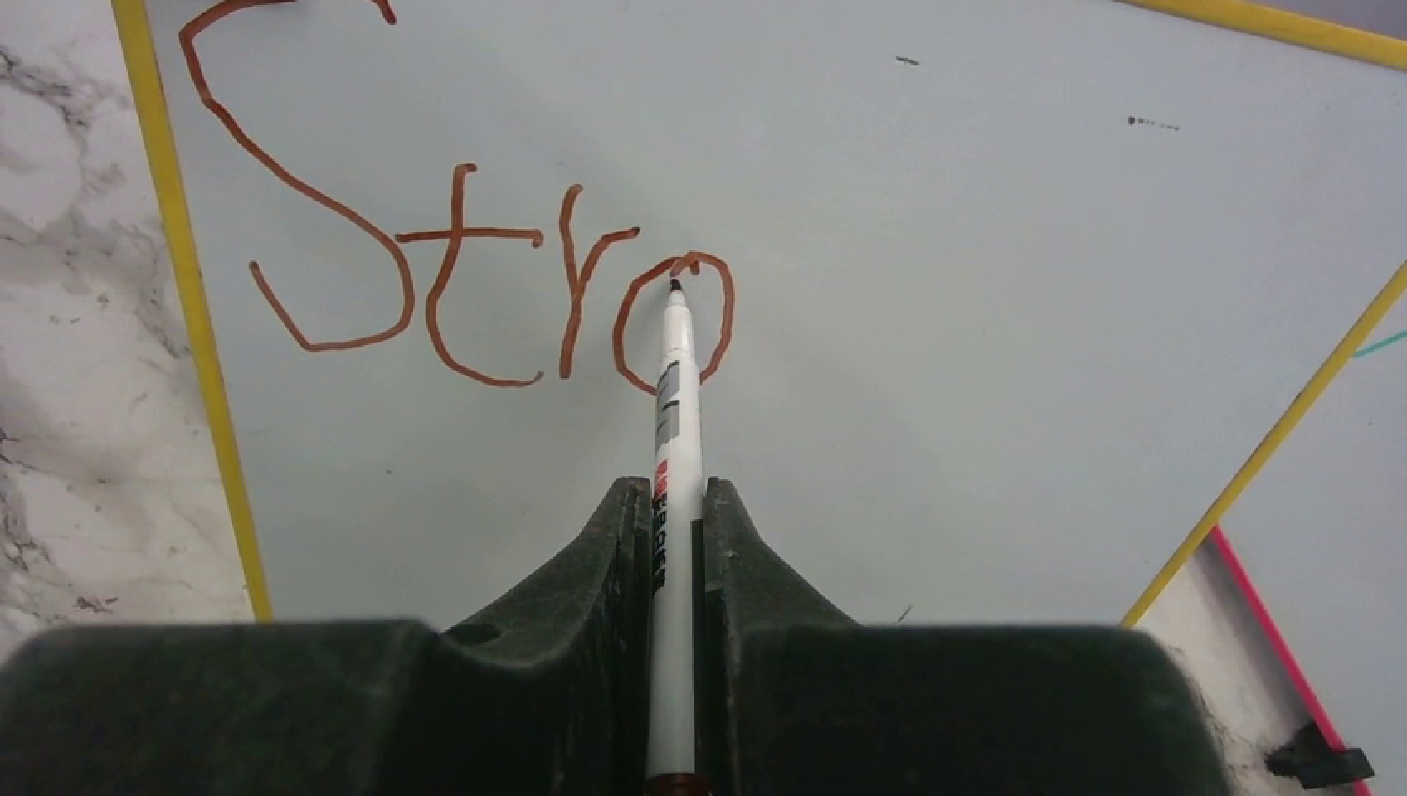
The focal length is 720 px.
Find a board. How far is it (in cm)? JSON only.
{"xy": [1027, 206], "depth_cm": 19.6}
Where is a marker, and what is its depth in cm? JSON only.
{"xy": [666, 675], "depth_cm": 10.2}
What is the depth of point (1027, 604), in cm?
29.3
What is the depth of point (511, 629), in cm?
7.3
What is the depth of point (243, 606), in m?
0.30
